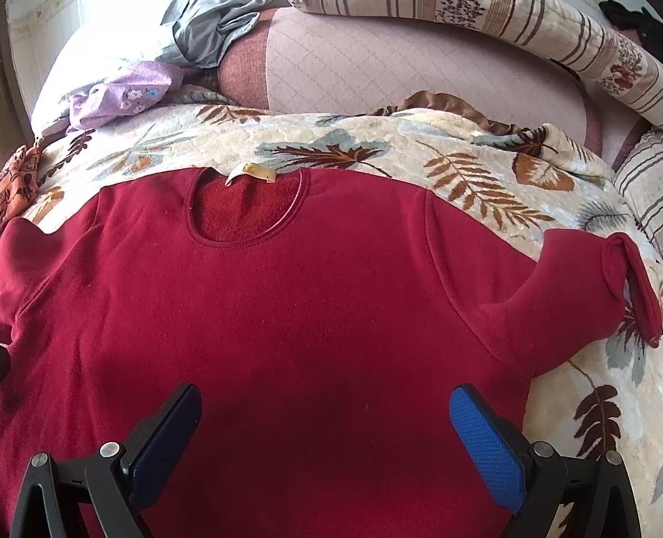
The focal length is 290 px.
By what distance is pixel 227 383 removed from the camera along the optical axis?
14.1 centimetres

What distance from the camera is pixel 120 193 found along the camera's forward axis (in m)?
0.230

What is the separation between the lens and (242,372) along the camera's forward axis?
0.146m

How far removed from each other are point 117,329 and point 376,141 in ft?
1.098

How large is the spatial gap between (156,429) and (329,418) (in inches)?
3.40

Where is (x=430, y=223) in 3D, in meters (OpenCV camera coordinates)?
(0.077, -0.036, 0.220)

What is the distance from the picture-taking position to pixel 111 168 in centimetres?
30.8

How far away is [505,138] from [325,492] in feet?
1.602

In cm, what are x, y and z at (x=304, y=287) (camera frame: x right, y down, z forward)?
(-1.7, 1.2, 18.5)

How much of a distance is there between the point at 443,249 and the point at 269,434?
0.562 ft

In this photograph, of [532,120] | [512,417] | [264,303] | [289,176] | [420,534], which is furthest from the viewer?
[532,120]

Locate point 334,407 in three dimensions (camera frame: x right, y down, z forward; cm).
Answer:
(0.2, 6.9, 13.6)

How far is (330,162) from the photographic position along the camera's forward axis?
0.979ft

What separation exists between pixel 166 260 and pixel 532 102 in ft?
1.982

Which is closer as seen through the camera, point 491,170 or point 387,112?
point 491,170

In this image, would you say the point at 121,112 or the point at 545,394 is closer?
the point at 545,394

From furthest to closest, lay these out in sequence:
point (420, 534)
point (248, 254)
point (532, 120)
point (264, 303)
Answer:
point (532, 120), point (248, 254), point (264, 303), point (420, 534)

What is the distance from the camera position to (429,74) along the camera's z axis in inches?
15.07

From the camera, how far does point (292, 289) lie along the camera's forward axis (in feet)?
0.602

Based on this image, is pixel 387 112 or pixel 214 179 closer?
pixel 214 179

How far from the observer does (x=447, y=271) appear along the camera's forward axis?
0.197 metres

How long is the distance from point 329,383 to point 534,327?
0.136 metres

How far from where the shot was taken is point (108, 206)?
224 mm
